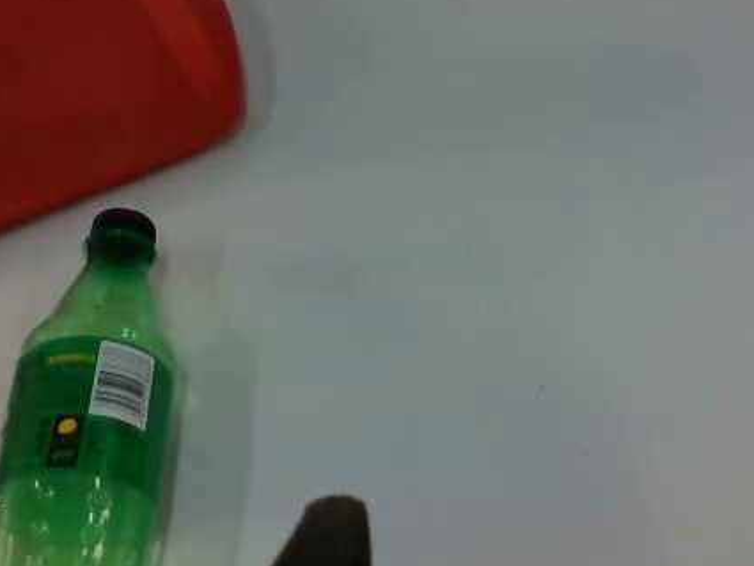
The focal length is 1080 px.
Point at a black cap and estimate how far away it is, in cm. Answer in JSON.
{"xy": [121, 235], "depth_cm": 47.8}
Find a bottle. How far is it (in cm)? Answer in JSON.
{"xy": [70, 549], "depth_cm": 37.8}
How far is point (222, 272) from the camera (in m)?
0.52
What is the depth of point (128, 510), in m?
0.39
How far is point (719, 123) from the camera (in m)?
0.56
